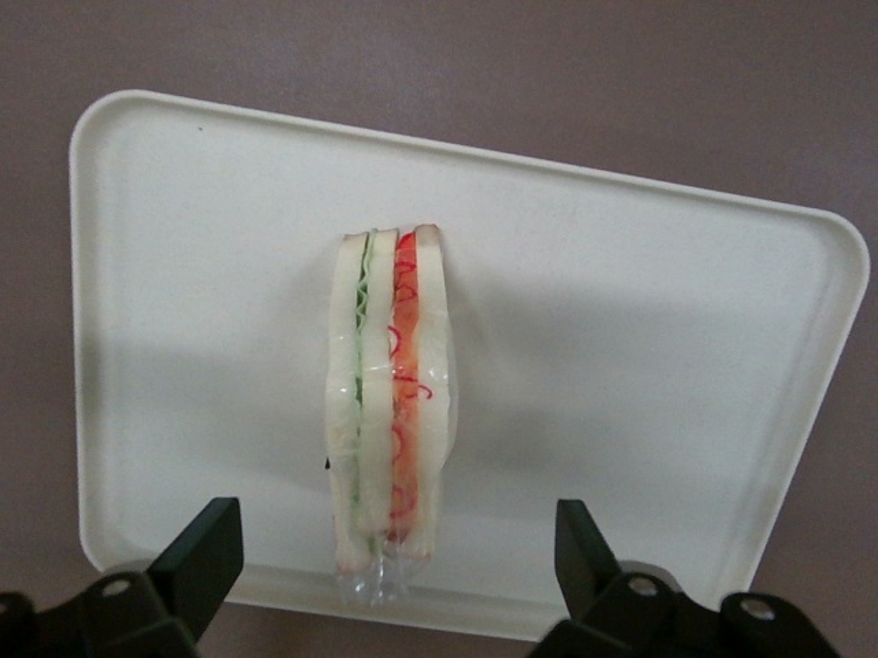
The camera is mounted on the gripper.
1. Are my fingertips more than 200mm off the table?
no
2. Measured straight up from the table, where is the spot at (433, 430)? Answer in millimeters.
approximately 85mm
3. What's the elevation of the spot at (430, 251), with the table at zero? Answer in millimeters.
approximately 22mm
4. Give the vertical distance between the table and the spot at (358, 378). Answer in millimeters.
approximately 77mm
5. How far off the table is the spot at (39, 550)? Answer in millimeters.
approximately 0mm
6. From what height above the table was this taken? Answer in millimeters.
approximately 264mm
